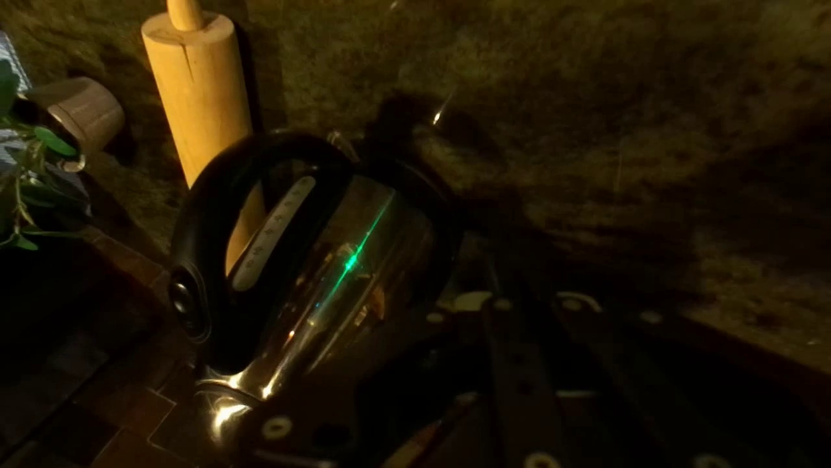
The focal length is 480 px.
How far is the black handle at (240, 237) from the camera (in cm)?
28.4
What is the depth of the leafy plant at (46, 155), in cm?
43.6
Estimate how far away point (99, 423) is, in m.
0.546
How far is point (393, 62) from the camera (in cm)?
34.3
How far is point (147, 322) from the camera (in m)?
0.626
